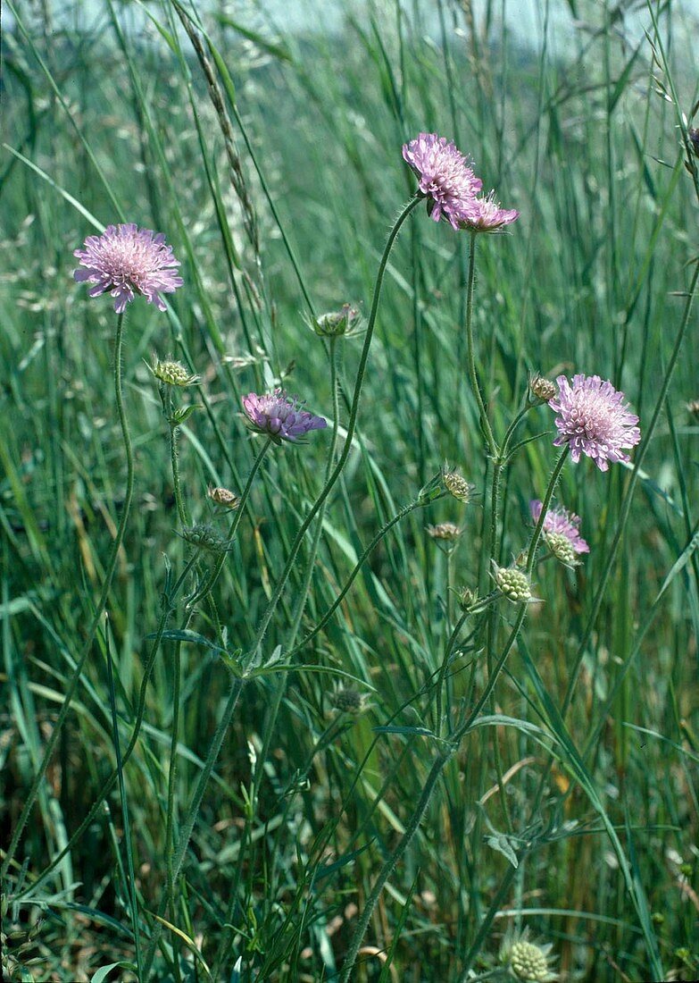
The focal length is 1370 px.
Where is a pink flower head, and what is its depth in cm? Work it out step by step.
Location: (128, 265)
Endpoints: (72, 254), (180, 277)
Size in pixels = sqrt((180 - 72)^2 + (277 - 254)^2) = 110 px
True size ≈ 3.2 cm
Distance = focal length * true size / size in pixels = 1370 * 3.2 / 110 = 39.9 cm
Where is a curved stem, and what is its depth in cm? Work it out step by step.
Location: (347, 440)
Endpoints: (253, 656), (414, 199)
Size in pixels = sqrt((414 - 253)^2 + (656 - 199)^2) = 485 px
True size ≈ 13.3 cm
Distance = focal length * true size / size in pixels = 1370 * 13.3 / 485 = 37.6 cm
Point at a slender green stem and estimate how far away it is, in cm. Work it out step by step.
Location: (292, 638)
Endpoints: (218, 972), (336, 338)
Size in pixels = sqrt((336 - 218)^2 + (972 - 338)^2) = 645 px
True size ≈ 19.5 cm
Distance = focal length * true size / size in pixels = 1370 * 19.5 / 645 = 41.4 cm
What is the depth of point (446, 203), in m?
0.390
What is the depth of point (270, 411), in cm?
38.8
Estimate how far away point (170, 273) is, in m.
0.414
